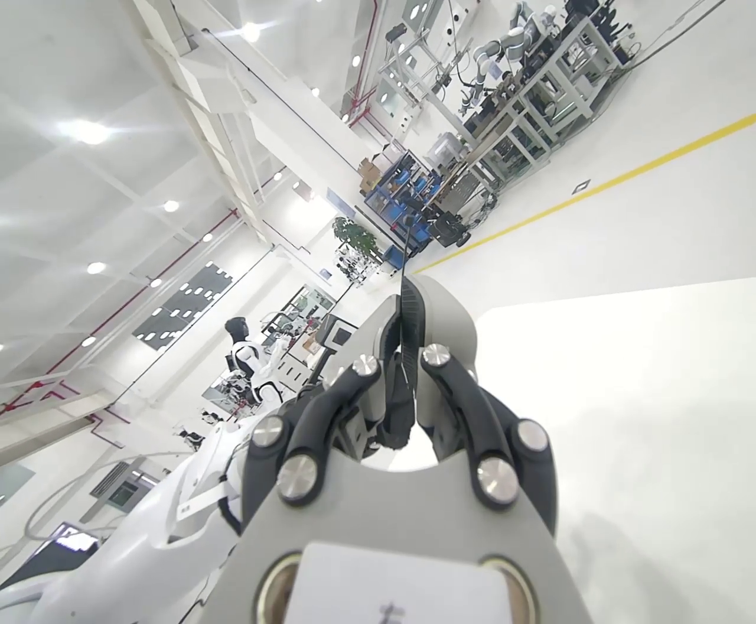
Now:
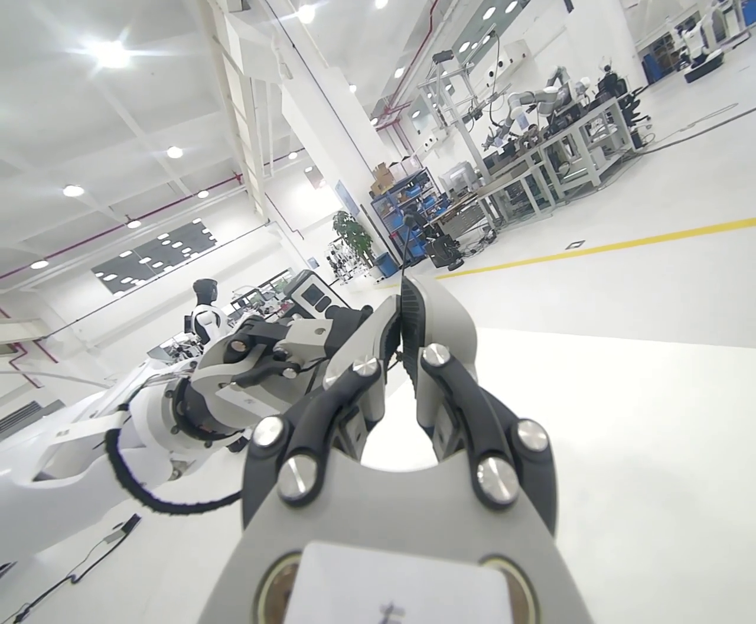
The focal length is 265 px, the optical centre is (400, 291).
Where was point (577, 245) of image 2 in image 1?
[583, 187]
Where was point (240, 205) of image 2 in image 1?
[244, 238]
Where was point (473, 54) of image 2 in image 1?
[426, 18]
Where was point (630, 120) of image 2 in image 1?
[610, 35]
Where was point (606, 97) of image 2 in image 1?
[578, 19]
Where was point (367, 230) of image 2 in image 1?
[368, 229]
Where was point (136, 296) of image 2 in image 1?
[177, 347]
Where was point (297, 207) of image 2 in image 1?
[296, 224]
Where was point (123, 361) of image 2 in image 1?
[184, 408]
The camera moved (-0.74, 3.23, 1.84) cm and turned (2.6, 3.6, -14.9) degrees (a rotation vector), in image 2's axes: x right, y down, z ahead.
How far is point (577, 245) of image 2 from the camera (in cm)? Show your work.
In image 1: (583, 187)
Lens distortion: small
Corrected for the turn = (583, 187) rotated by (-2.6, -3.6, 14.9) degrees = (575, 250)
Disparity in y = 250 - 245 = 5 px, too small to triangulate
Estimated depth: about 225.4 cm
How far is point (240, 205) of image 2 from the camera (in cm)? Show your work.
In image 1: (244, 238)
Lens distortion: small
Corrected for the turn = (244, 238) rotated by (-2.6, -3.6, 14.9) degrees = (241, 207)
Disparity in y = 207 - 205 = 2 px, too small to triangulate
Estimated depth: about 615.7 cm
